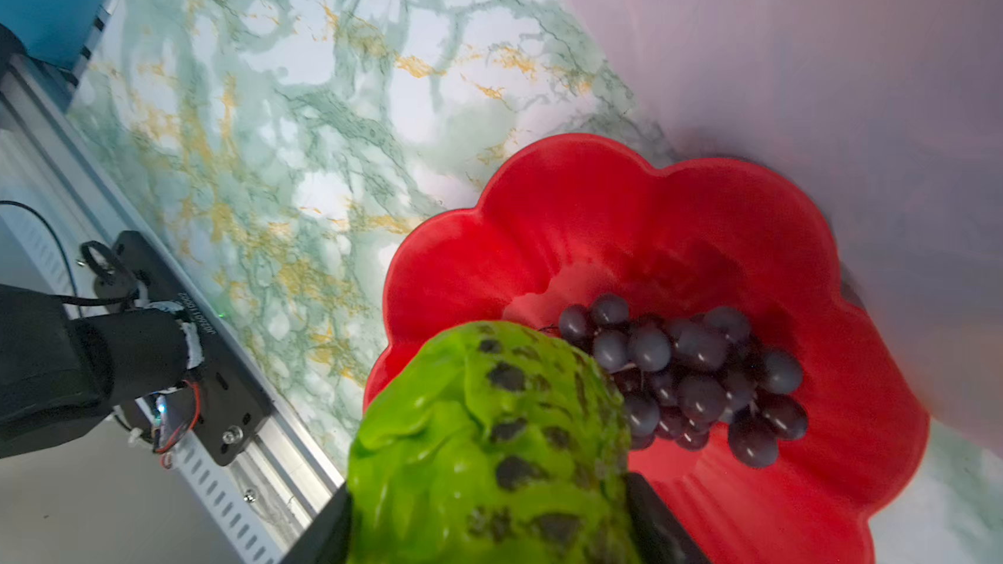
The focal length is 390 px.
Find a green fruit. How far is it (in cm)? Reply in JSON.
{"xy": [491, 545], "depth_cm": 6.4}
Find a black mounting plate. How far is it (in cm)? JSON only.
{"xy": [237, 403], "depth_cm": 30.7}
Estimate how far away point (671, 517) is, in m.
0.07
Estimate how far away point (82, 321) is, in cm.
26.3
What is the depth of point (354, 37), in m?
0.27
